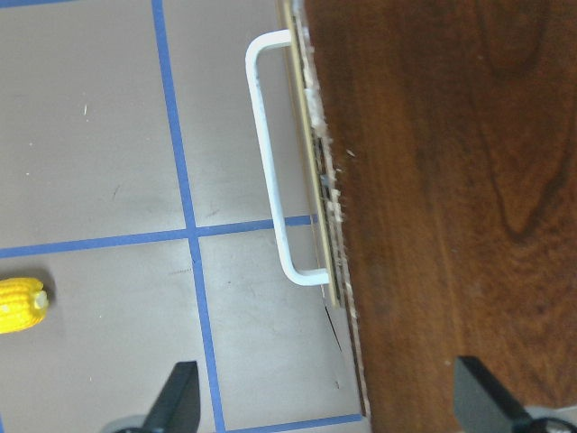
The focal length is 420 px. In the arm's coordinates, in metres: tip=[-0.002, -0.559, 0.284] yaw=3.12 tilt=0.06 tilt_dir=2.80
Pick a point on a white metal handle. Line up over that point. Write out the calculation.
White metal handle: at (275, 40)
Going straight down, the gripper lands at: (289, 236)
Error right in the picture ≈ -0.012 m
Error up in the picture ≈ 0.165 m
Picture right, in the arm's axes = (cos(yaw), sin(yaw)) = (cos(3.12), sin(3.12)) = (-1.000, 0.022)
Picture up, in the arm's axes = (-sin(yaw), cos(yaw)) = (-0.022, -1.000)
Move = error right · picture right + error up · picture up = -0.012 · (-1.000, 0.022) + 0.165 · (-0.022, -1.000) = (0.008, -0.165) m
New position = tip + move = (-0.002, -0.559) + (0.008, -0.165) = (0.006, -0.724) m
Length of the move = √(0.008² + (-0.165)²) = 0.165 m
Already lined up (within 0.02 m)? 0.165 ≥ 0.02, so no
